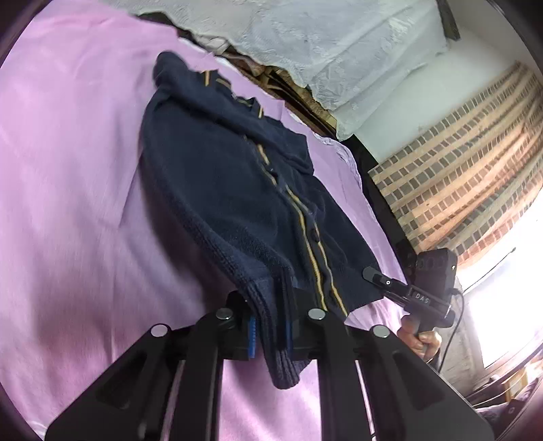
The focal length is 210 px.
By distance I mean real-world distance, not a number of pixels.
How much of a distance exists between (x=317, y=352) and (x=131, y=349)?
66mm

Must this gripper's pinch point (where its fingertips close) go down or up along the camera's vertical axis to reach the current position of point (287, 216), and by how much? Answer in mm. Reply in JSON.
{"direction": "up", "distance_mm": 39}

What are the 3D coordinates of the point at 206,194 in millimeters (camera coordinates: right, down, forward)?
(-47, -20, 149)

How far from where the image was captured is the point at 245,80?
0.422 meters

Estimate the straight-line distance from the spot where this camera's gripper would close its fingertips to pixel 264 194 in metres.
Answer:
0.090

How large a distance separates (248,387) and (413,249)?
878 millimetres

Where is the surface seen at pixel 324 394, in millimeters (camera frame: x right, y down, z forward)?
(15, 48, 42)

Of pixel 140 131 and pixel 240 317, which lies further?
pixel 140 131

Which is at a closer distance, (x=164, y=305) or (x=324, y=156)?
(x=164, y=305)

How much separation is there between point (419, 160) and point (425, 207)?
0.693 ft

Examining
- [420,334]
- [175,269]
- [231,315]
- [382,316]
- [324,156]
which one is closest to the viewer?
[231,315]

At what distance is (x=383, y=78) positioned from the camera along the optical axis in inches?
28.76

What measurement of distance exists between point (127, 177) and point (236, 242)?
8.5 centimetres

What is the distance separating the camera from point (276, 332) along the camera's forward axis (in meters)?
0.077

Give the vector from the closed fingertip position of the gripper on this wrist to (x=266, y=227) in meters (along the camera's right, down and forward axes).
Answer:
(-0.003, -0.031, 0.038)

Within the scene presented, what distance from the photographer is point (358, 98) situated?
0.813 meters

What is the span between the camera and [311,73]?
56.9cm

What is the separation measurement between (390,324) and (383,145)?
2.941 feet

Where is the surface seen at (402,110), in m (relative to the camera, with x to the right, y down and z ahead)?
(0.703, -0.594, 0.826)

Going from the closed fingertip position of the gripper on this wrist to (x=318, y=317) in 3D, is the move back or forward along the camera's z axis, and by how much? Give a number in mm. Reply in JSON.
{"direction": "back", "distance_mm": 59}

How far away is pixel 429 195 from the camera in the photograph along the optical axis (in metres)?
0.738

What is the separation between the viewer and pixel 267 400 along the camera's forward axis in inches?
3.74

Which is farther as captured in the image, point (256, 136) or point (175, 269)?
point (256, 136)

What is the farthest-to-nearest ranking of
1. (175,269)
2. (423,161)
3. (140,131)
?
1. (423,161)
2. (140,131)
3. (175,269)

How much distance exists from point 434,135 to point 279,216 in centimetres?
95.0

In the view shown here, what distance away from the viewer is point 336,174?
0.581m

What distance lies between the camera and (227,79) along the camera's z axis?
13.34 inches
